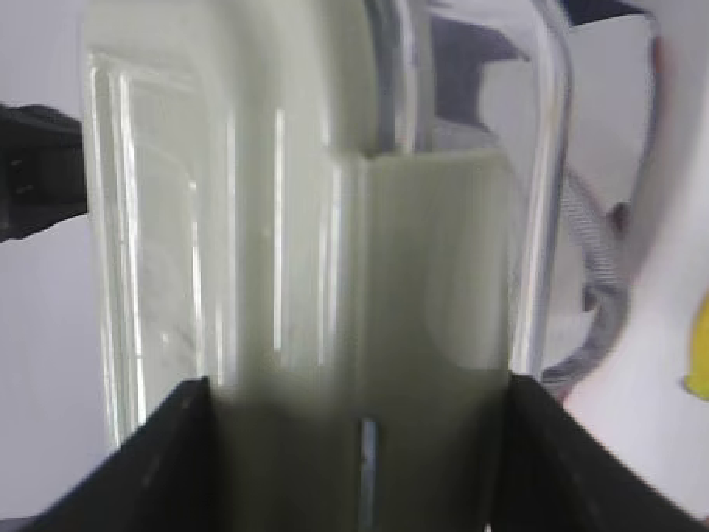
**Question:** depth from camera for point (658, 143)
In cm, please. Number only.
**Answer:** 37.0

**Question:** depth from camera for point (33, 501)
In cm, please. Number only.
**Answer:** 80.2

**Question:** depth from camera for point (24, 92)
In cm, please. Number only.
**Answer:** 72.8

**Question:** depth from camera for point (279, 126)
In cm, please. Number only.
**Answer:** 8.9

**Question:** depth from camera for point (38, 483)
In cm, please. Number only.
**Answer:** 80.1

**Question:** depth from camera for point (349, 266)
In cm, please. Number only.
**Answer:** 8.4

